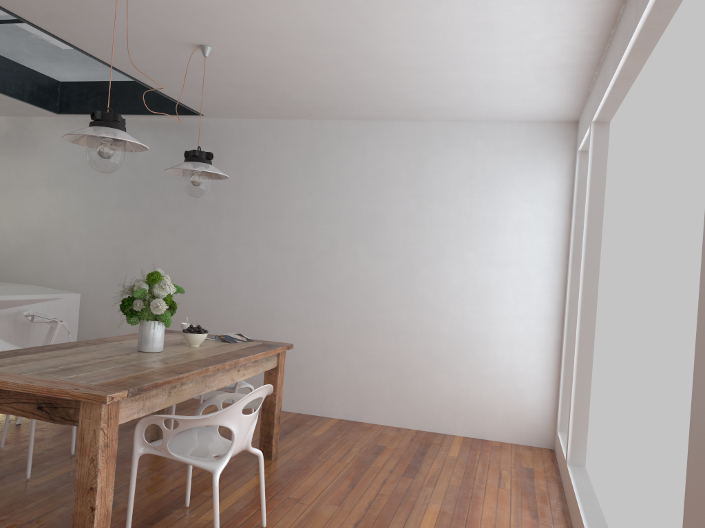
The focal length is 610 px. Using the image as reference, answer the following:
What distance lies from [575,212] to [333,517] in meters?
2.83

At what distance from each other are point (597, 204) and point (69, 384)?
3017 mm

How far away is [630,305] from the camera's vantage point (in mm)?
5834

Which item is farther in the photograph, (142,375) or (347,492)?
(347,492)

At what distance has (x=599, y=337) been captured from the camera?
5.93 m

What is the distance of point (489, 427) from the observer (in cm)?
477

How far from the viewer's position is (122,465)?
141 inches

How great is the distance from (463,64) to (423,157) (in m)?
1.39

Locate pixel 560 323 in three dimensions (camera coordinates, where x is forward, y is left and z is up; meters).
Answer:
(4.65, -1.59, -0.45)

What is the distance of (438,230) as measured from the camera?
4.91 m

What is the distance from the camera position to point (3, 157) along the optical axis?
6.04 m

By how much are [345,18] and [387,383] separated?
2942 millimetres

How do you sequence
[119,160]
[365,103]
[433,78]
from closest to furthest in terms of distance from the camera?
[119,160] < [433,78] < [365,103]

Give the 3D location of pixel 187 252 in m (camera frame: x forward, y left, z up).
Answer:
(5.49, 1.48, 0.10)

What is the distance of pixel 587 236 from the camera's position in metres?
3.70

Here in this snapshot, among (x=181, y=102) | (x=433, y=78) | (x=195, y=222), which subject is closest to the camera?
(x=433, y=78)

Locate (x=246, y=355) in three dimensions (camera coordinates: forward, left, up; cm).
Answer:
(337, 58, -50)

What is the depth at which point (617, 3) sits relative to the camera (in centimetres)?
269

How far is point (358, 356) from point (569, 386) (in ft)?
5.41

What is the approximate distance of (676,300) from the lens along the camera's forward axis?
18.5 ft

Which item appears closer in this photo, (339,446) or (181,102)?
(339,446)

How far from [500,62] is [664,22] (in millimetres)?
1311

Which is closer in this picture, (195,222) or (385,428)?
(385,428)
